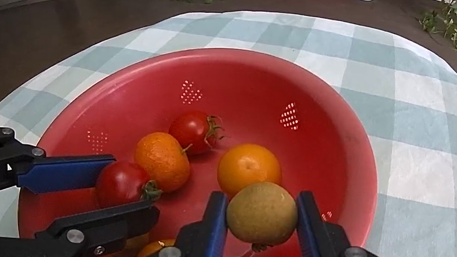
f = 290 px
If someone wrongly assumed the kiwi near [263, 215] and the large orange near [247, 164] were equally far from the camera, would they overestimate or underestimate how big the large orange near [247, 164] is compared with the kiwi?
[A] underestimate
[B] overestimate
[A]
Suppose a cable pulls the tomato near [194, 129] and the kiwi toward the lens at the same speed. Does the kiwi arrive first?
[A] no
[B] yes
[B]
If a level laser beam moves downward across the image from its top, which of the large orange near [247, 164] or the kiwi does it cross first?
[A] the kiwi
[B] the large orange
[B]
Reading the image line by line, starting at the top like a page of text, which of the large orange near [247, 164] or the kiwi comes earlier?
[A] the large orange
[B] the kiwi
[A]
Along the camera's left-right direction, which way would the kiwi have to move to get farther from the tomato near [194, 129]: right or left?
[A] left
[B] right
[B]
